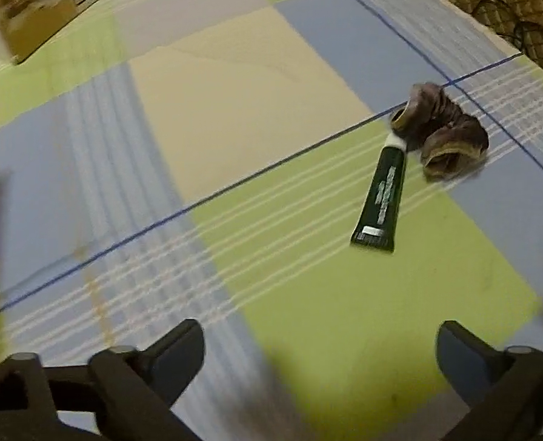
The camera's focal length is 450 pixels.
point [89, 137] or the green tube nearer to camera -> the green tube
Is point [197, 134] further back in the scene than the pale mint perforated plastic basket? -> no pale mint perforated plastic basket in this image
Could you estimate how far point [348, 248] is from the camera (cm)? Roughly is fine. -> 26 centimetres
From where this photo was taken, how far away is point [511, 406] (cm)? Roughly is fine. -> 7 centimetres
